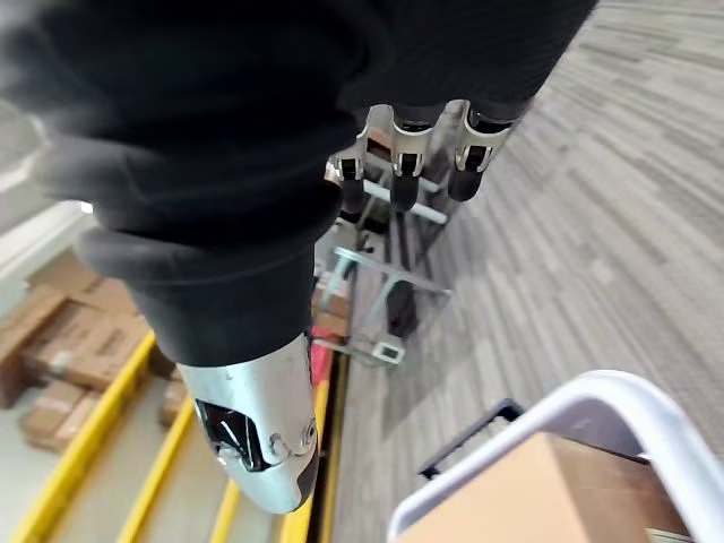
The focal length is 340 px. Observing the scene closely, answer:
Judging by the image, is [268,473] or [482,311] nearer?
[268,473]

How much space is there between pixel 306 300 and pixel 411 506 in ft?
1.41

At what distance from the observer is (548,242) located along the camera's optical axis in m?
1.10

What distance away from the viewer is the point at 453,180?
165 mm

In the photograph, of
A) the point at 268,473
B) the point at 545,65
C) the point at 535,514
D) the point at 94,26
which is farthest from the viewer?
the point at 535,514

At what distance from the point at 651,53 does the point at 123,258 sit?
143.1 centimetres

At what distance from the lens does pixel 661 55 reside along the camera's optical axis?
933mm

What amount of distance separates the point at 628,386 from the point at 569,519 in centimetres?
9.9

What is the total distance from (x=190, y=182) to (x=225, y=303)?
0.075 feet

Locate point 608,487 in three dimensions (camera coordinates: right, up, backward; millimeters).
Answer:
(144, -116, -195)

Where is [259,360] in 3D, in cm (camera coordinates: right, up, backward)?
(-2.1, -1.7, -7.6)

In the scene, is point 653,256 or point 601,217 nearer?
point 653,256

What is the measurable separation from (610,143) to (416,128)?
3.869ft

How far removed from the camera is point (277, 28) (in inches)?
1.55

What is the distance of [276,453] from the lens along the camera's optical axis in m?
0.09

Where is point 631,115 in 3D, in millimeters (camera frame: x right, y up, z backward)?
(778, 471, -962)

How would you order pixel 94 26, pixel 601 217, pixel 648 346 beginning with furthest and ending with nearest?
1. pixel 601 217
2. pixel 648 346
3. pixel 94 26

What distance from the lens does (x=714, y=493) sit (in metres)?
0.16

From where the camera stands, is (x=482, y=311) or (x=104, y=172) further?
(x=482, y=311)

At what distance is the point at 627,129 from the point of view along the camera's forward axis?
0.96 meters

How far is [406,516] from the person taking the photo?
1.347 feet

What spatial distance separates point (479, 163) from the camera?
5.88 inches

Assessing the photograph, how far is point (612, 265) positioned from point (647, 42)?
27.93 inches
